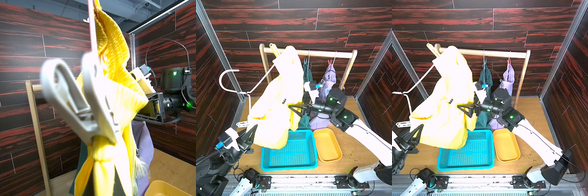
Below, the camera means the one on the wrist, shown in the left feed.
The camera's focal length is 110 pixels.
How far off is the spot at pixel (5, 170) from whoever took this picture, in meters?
0.558 m.

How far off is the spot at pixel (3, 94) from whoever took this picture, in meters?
0.537 m.

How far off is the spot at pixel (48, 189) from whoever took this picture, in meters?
0.506 m.

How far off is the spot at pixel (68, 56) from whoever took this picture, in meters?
0.687 m.

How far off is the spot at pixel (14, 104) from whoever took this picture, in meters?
0.560 m.

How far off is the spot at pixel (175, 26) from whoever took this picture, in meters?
0.691 m.

